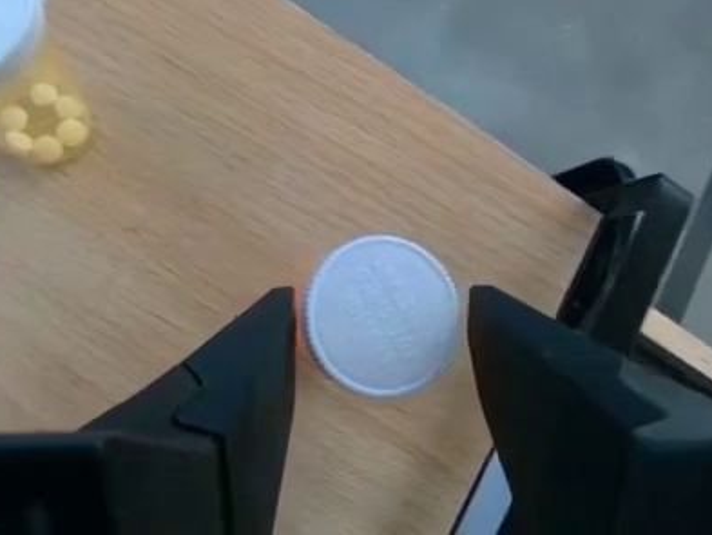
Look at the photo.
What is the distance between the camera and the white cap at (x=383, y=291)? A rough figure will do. Roughly 0.10 metres.
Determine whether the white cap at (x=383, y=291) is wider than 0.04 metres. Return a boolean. False
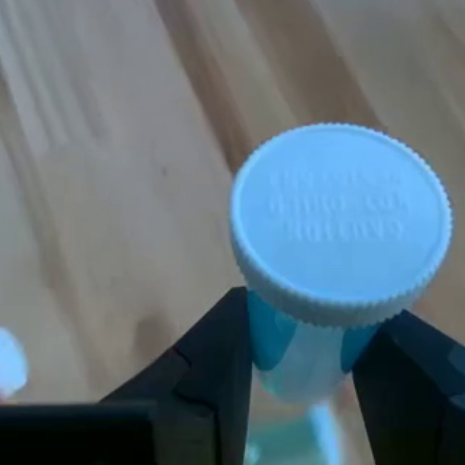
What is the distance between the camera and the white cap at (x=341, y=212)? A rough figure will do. Roughly 0.05 metres.
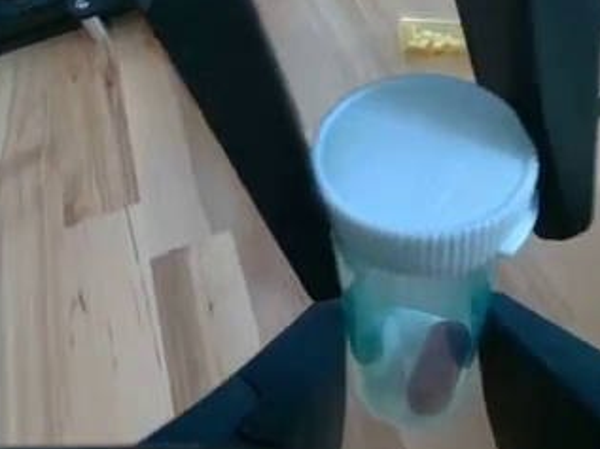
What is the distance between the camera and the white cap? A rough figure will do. Roughly 0.08 metres.
